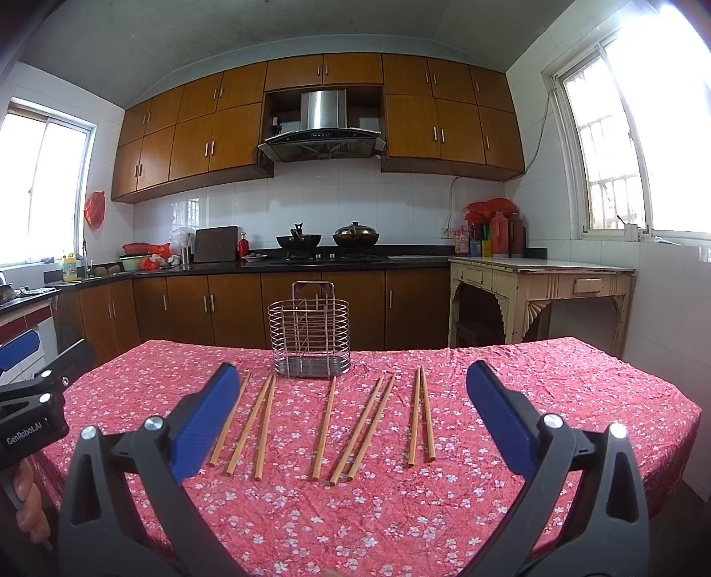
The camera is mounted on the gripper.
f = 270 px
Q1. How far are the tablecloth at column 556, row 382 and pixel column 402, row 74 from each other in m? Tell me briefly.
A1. The distance is about 2.11 meters.

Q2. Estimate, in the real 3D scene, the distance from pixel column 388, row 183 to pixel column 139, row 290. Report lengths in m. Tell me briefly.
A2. Around 2.09 meters.

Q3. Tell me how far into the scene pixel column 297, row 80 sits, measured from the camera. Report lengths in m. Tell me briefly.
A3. The camera is 1.54 meters from pixel column 297, row 80.

